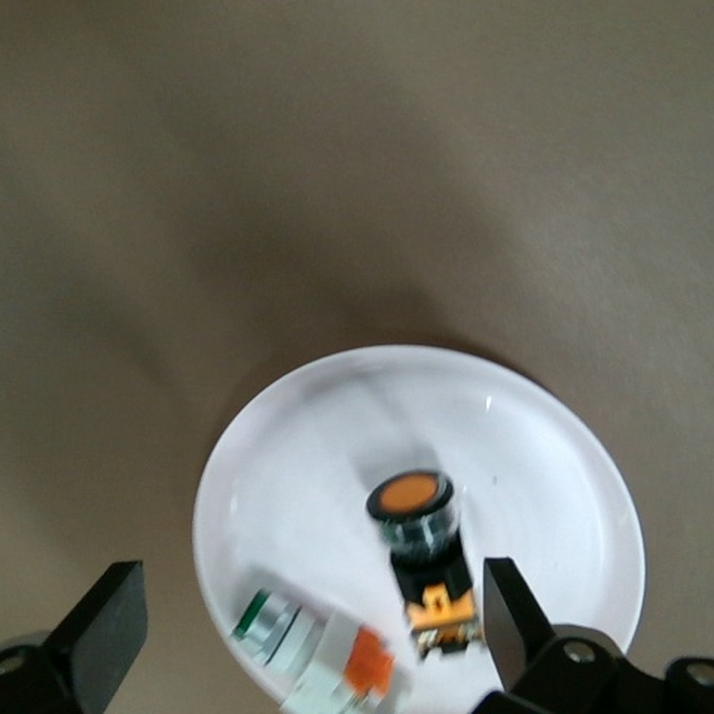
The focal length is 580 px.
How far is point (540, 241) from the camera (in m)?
0.219
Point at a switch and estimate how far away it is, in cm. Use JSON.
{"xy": [418, 518], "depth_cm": 20.5}
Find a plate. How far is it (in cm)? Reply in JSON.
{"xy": [542, 448], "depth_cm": 22.4}
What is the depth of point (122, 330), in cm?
26.0
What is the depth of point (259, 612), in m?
0.247
